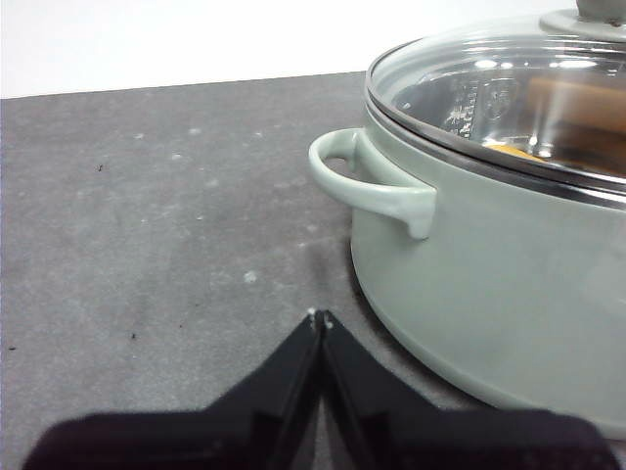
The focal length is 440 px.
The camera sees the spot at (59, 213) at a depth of 0.40 metres.
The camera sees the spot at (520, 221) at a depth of 0.16 metres.
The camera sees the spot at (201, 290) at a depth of 0.31 metres.
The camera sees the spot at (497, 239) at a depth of 0.17 metres.
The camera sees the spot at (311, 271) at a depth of 0.33 metres.
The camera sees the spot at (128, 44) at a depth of 0.65 metres.
